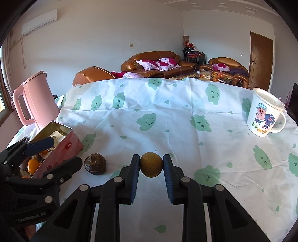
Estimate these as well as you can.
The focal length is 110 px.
Q1. Looking at this photo, what's the depth of the small yellow-green fruit @ [151, 165]?
A1. Close to 4.2 inches.

Q2. The tabletop @ [167, 121] from the small yellow-green fruit @ [151, 165], distance?
A2. Just about 6.6 inches.

Q3. Report the depth value at the tabletop @ [167, 121].
A3. 10.3 inches or so.

Q4. What's the distance from my viewpoint to the spot at [174, 41]?
A4. Estimated at 121.7 inches.

Q5. whats closer to the camera the spot at [143, 116] or the spot at [190, 58]
A5. The spot at [143, 116] sits closer.

Q6. The spot at [235, 119] — depth?
A6. It's roughly 9.6 inches from the lens.

Q7. With the spot at [107, 121] as zero, what's the depth of the spot at [63, 73]?
A7. The spot at [63, 73] is 50.7 inches farther back.

